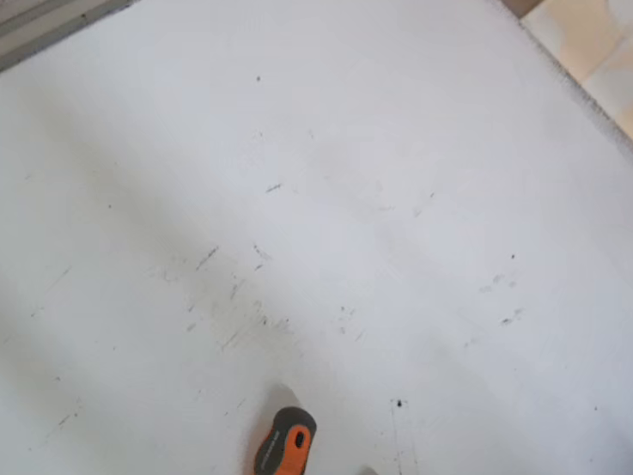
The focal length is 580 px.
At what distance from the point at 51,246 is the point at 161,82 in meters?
0.13

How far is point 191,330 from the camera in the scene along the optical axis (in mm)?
299

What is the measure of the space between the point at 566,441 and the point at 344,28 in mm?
319

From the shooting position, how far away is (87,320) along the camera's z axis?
274 mm

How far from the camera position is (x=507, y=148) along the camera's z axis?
49.9 cm

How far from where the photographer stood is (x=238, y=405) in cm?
29.3

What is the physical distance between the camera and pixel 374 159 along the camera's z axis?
42.2 centimetres

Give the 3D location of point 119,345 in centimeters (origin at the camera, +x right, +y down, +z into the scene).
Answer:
(-10.1, 5.2, 27.6)

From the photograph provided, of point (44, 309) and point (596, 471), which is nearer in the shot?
point (44, 309)

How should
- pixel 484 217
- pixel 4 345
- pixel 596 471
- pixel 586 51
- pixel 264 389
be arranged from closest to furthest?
pixel 4 345, pixel 264 389, pixel 596 471, pixel 484 217, pixel 586 51

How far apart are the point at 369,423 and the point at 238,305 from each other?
9.8 cm

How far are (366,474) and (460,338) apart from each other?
115 millimetres

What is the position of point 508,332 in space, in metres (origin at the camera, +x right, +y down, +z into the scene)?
(0.128, 0.063, 0.411)

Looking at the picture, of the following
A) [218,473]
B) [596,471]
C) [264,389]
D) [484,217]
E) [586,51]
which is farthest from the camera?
[586,51]

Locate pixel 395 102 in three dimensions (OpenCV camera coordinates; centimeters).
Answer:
(5.5, -9.2, 45.9)

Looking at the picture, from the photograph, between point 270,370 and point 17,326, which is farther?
point 270,370

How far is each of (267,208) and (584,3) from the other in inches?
15.78

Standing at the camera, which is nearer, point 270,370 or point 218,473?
point 218,473

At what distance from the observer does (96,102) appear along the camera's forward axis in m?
0.33

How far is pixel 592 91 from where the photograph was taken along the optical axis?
625 mm

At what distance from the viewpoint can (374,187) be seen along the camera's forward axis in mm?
410

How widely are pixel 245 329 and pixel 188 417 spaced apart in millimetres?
58

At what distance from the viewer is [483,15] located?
570 mm
